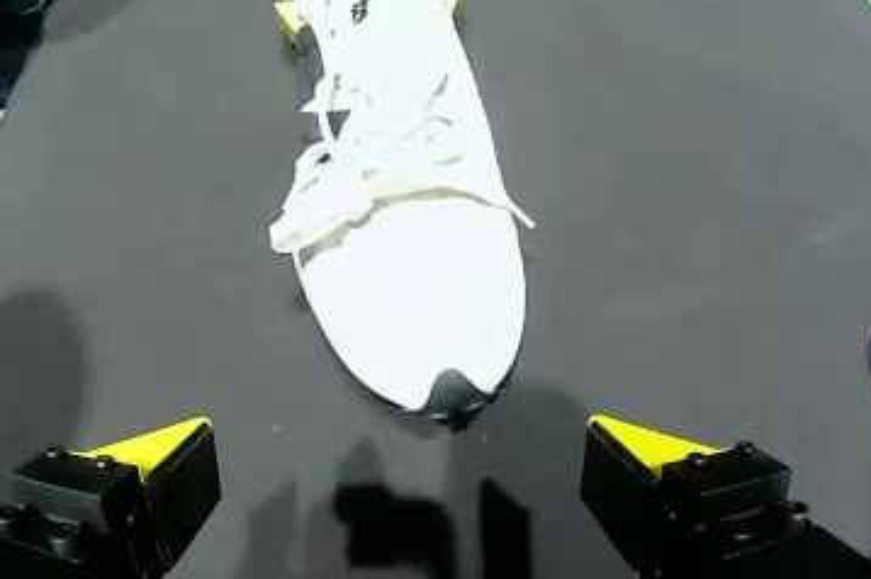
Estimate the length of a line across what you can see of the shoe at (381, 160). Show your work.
Real span: about 9.5 cm
Opposite edges: (287, 196), (486, 122)
Span in the image = sqrt((486 - 287)^2 + (196 - 122)^2) = 212 px
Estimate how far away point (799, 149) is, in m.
0.288
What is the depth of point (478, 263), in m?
0.202
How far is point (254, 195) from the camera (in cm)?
29.6
